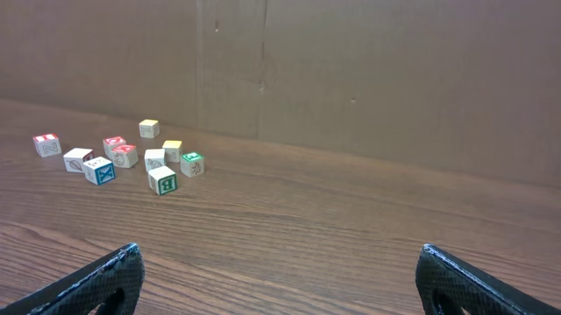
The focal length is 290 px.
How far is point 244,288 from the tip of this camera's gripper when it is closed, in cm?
22.6

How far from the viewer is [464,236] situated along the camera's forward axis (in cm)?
39.9

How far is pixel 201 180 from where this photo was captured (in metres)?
0.474

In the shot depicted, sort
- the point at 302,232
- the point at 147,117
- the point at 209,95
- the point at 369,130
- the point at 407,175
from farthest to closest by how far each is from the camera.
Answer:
the point at 147,117
the point at 209,95
the point at 369,130
the point at 407,175
the point at 302,232

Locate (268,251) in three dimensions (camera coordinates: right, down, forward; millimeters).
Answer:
(-11, 115, 344)

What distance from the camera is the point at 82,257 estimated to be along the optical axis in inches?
12.26

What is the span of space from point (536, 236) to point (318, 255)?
0.336m

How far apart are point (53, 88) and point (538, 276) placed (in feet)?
3.411

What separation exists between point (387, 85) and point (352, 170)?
0.177 meters

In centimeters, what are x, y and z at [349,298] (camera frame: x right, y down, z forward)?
(7.4, 14.8, 29.3)

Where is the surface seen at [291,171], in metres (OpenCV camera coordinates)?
(0.025, 0.027, 0.528)

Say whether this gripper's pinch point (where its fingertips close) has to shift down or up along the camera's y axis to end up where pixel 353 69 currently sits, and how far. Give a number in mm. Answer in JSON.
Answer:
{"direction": "up", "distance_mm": 203}

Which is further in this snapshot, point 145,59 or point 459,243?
point 145,59

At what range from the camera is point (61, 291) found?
6.2 cm

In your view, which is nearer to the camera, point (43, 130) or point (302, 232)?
point (302, 232)

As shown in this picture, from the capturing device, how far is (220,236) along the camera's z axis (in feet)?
1.176

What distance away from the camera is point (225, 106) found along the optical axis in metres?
0.638

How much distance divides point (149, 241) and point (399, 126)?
0.490 meters

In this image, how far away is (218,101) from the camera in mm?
637

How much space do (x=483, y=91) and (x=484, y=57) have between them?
60 mm

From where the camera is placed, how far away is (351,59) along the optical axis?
543mm

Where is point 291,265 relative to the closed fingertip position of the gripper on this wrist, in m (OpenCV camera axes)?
(0.016, 0.091, 0.232)

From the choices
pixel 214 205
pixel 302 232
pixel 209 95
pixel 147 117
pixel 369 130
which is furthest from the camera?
pixel 147 117

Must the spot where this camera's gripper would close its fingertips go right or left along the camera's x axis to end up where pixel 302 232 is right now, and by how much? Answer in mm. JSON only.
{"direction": "right", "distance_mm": 34}

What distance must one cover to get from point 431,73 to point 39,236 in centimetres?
64.6

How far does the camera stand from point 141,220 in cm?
37.5

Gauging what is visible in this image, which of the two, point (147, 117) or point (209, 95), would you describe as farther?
point (147, 117)
